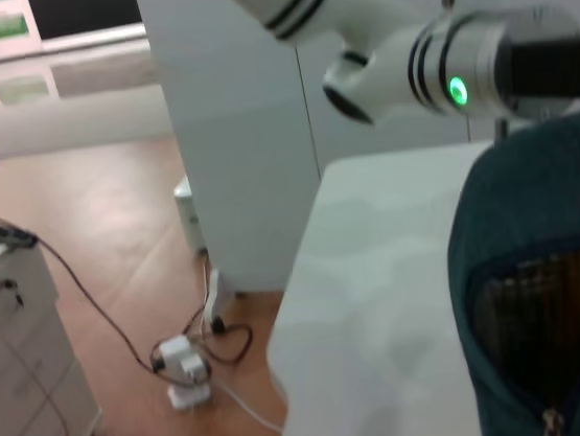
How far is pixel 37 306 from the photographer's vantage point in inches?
52.32

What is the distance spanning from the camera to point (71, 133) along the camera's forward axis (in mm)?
4142

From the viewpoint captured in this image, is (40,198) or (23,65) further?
(23,65)

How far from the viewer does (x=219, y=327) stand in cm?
181.3

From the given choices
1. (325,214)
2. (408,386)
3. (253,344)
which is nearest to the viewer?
(408,386)

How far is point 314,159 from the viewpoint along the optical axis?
1628 millimetres

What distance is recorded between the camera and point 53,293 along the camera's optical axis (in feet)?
4.562

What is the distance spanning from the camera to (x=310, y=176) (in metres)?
1.651

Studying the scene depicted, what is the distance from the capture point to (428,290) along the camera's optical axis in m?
0.460

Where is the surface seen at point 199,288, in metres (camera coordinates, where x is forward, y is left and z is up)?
(2.106, 0.301, -0.232)

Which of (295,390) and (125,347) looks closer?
(295,390)

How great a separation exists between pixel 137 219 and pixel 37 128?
190.7cm

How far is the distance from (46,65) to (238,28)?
4.202m

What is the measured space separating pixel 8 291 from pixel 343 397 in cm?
104.2

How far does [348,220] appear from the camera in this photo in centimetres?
59.1

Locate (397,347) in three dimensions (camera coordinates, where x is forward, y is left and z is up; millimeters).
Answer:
(405, -69, -83)

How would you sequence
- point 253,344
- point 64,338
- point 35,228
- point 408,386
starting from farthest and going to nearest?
1. point 35,228
2. point 253,344
3. point 64,338
4. point 408,386

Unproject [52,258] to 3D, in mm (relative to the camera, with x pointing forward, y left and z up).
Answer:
(2538, 938, -161)

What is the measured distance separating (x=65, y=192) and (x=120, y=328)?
1495mm

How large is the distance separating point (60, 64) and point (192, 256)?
11.577ft

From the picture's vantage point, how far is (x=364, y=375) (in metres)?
0.385

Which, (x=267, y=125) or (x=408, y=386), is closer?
(x=408, y=386)

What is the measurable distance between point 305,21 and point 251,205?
135.0cm
